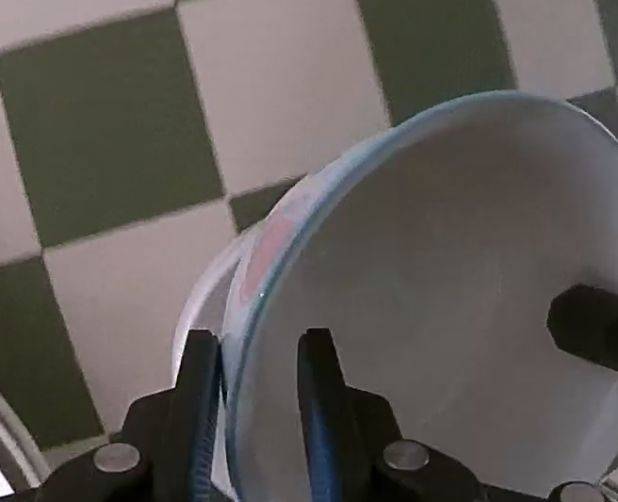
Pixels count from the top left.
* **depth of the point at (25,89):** 8.2 in
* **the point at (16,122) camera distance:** 8.2 in
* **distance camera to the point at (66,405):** 9.1 in
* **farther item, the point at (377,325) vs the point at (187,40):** the point at (187,40)
